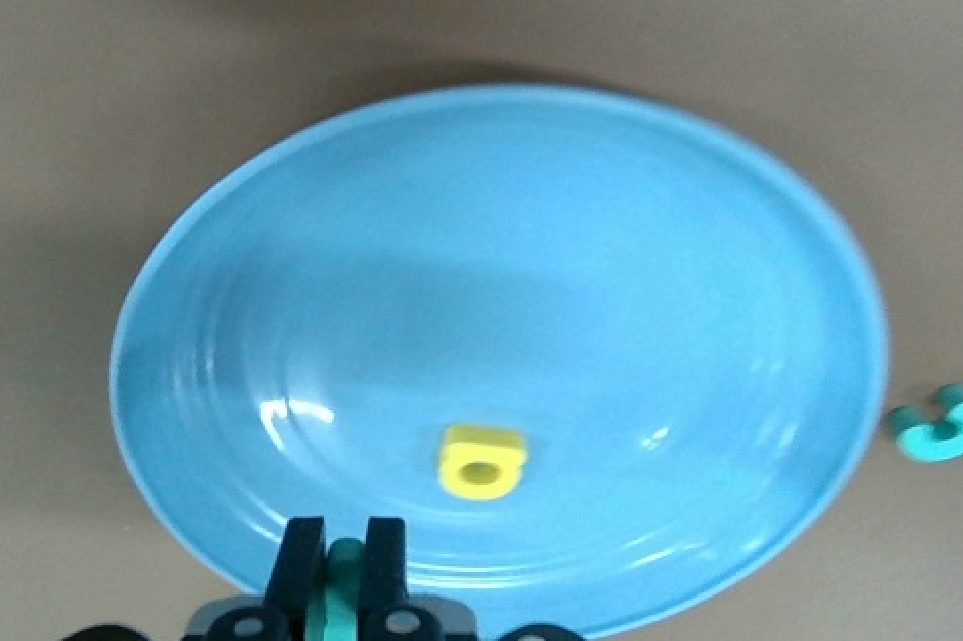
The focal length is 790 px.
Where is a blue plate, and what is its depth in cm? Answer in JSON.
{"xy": [577, 267], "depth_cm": 20.1}
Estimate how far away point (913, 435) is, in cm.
22.8
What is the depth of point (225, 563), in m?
0.240
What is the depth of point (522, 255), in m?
0.199
